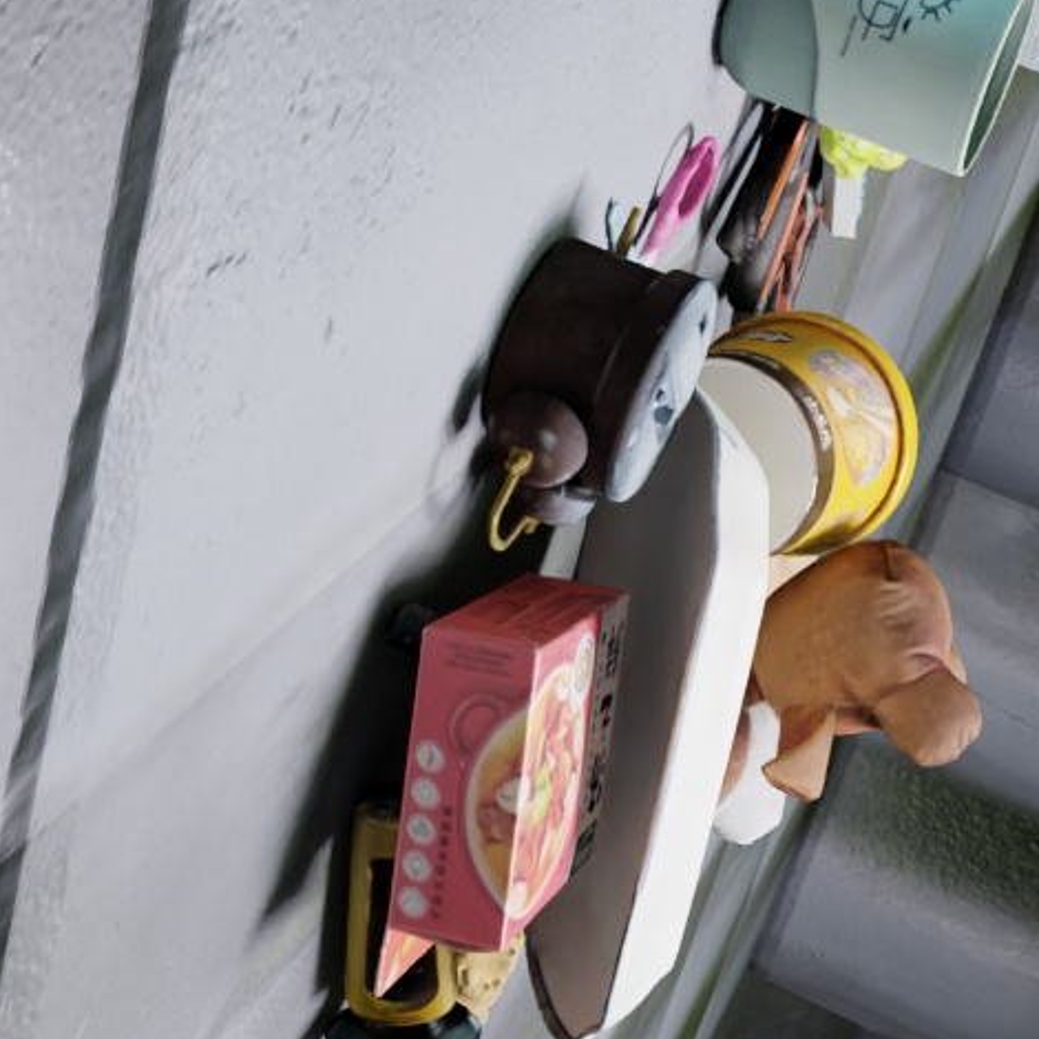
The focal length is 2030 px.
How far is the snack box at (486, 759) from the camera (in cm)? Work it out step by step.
Opposite edges: (531, 574), (480, 951)
Actual size ≈ 13.3 cm
Apparent size = √((531 − 480)² + (951 − 574)²) = 380 px
Depth = focal length × actual size / apparent size = 2030 × 13.3 / 380 = 71.0 cm
